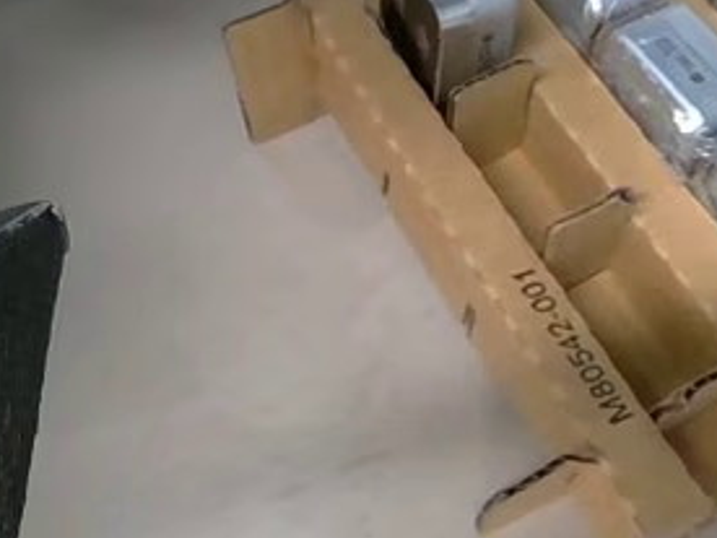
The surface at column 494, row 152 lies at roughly 28.9cm from the camera.
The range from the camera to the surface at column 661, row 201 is 25.9cm.
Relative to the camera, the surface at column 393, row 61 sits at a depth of 27.9cm.
